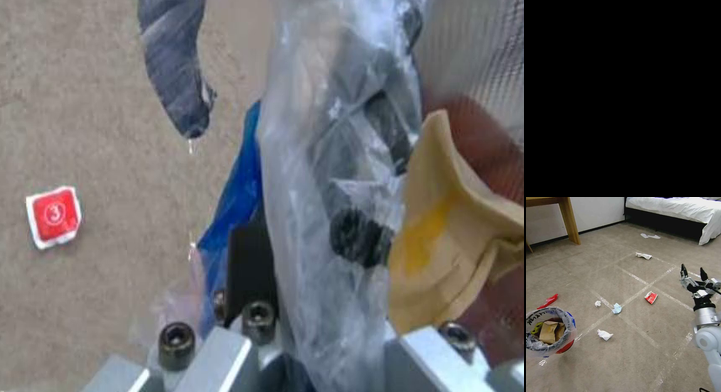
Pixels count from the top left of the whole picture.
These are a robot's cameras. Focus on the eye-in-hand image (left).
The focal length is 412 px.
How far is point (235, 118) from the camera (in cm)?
51.2
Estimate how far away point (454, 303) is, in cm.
18.4
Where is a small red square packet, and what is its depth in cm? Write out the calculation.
Position in the image: (54, 217)
Edges: (29, 225), (80, 210)
Apparent size = √((80 − 29)² + (225 − 210)²) = 53 px
True size ≈ 5.0 cm
Depth = focal length × true size / apparent size = 412 × 5.0 / 53 = 38.9 cm
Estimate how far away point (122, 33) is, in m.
0.499
